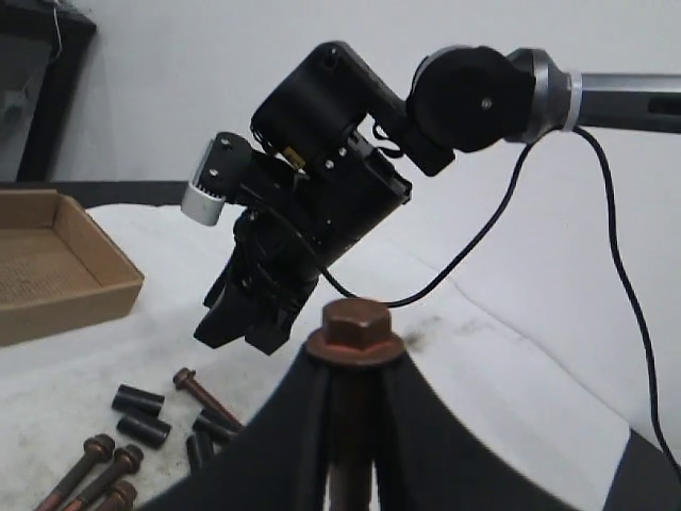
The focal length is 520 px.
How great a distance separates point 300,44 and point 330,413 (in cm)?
87.5

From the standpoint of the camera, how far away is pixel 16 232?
1.656ft

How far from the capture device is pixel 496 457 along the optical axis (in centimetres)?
7.4

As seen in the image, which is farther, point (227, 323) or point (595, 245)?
point (595, 245)

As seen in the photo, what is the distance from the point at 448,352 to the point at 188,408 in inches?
14.07

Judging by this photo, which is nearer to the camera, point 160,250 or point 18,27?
point 160,250

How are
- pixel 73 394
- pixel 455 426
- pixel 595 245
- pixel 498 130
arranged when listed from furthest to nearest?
pixel 595 245
pixel 73 394
pixel 498 130
pixel 455 426

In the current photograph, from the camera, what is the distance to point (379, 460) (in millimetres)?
102

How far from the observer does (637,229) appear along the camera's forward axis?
2.157 feet

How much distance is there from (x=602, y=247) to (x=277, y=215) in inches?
20.27

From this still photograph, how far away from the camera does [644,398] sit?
2.263 ft

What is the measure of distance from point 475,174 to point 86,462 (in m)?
0.592

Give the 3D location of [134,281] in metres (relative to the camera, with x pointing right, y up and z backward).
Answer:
(-0.179, -0.042, -0.456)

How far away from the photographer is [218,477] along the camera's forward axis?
0.067 metres

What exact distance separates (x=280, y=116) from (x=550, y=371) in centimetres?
60.7

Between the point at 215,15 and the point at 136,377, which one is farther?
the point at 215,15

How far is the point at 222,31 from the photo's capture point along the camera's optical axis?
101.3 centimetres

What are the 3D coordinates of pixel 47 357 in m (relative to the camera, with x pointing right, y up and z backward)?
(-0.222, -0.094, -0.400)

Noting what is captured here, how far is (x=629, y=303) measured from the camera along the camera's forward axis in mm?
678

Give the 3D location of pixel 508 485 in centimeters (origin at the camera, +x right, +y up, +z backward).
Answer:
(2.1, -3.1, -6.6)

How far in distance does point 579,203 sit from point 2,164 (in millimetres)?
1528

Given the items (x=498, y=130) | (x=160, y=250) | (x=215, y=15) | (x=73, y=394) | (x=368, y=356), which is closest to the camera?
(x=368, y=356)

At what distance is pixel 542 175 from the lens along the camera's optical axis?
71.5 centimetres
